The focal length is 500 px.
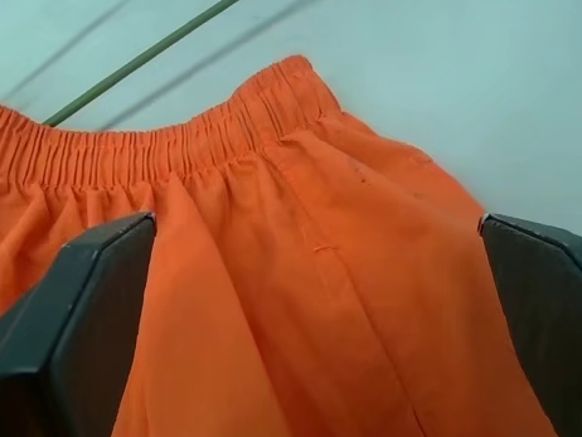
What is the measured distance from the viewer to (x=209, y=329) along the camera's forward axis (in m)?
0.132

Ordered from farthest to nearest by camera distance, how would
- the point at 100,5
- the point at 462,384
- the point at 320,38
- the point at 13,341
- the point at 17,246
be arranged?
the point at 100,5, the point at 320,38, the point at 17,246, the point at 462,384, the point at 13,341

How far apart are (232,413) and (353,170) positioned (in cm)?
7.8

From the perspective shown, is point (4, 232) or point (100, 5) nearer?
point (4, 232)

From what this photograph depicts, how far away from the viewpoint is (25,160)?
7.01 inches

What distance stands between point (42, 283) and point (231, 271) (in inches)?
3.08

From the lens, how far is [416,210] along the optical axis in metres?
0.141

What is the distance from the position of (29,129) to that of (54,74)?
0.091 meters

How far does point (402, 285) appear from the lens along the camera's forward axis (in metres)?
0.133

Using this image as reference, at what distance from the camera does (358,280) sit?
0.137 m

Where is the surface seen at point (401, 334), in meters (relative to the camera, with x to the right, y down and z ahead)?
(0.027, 0.029, 0.127)

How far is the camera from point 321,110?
187mm

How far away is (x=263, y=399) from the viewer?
121mm

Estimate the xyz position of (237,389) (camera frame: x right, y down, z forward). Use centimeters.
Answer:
(-1.3, 4.1, 12.2)

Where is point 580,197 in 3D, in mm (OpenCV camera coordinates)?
(93, -7, 164)

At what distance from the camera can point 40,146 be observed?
0.182 meters

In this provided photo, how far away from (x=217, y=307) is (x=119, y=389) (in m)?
0.055

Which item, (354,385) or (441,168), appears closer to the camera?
(354,385)

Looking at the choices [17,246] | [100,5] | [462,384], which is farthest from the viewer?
[100,5]

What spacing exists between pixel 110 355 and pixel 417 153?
0.416 ft

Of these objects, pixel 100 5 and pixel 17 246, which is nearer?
pixel 17 246

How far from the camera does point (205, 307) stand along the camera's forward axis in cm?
13.5

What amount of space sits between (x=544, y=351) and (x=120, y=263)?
71mm
